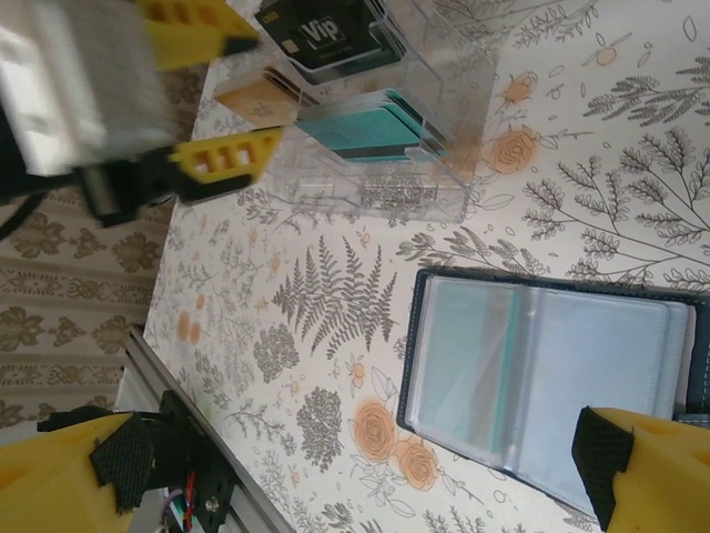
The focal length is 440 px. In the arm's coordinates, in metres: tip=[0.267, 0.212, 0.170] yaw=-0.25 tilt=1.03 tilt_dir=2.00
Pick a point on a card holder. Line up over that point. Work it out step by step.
Card holder: pixel (544, 383)
Going straight down, the gripper lands at: (610, 407)
Offset right in the image ≈ -0.025 m
Offset up in the image ≈ 0.011 m
Image right, in the arm's axes = (cos(yaw), sin(yaw)) = (cos(-0.25), sin(-0.25)) = (0.969, -0.247)
Image up, in the arm's axes = (-sin(yaw), cos(yaw)) = (0.247, 0.969)
Move = offset right * image right + offset up * image up = -0.025 * (0.969, -0.247) + 0.011 * (0.247, 0.969) = (-0.022, 0.017) m
New position = tip + move = (0.267, 0.212) + (-0.022, 0.017) = (0.245, 0.229) m
Distance to move = sqrt((-0.022)^2 + 0.017^2) = 0.028 m
Lined up before the move (within 0.02 m)? 0.028 >= 0.02, so no
